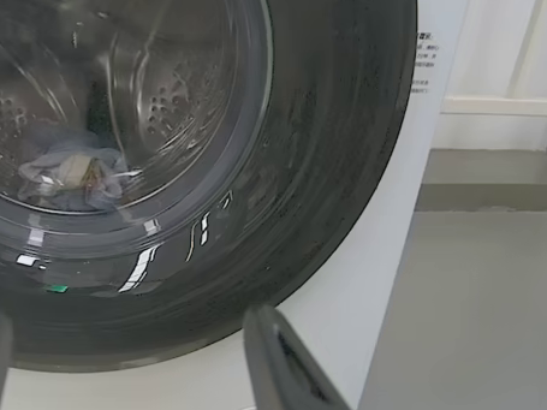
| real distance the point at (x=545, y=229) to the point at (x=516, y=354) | 542 mm |
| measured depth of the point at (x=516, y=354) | 950 mm |
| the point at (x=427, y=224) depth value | 1364 mm |
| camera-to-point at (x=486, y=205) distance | 1482 mm |
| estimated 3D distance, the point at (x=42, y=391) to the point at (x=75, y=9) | 334 mm |
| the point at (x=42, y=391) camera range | 500 mm |
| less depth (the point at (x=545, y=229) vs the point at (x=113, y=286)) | the point at (x=113, y=286) |
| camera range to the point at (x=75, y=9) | 410 mm |
